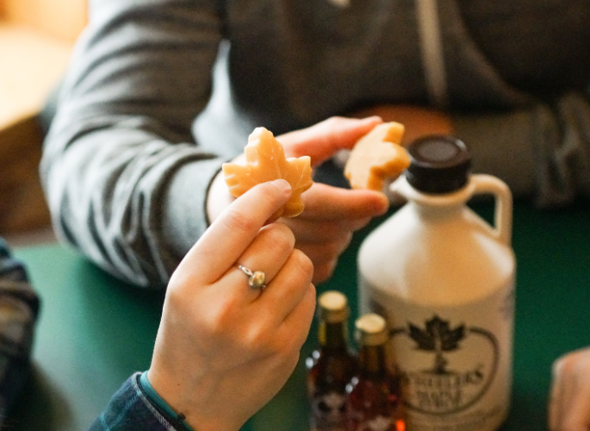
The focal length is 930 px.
Seen from the camera, the black screw cap at (x=438, y=165) lies at a depth of 52.8cm.
When the maple leaf candy at (x=270, y=171) and pixel (x=199, y=19) are compared by distance to the camera, the closer is the maple leaf candy at (x=270, y=171).
The photo places pixel (x=70, y=131) at a depth of 75.2cm.
In camera coordinates, pixel (x=40, y=334) has a depth of 67.4cm.
From where the picture was taken, pixel (x=288, y=51) is about 77.5cm away.
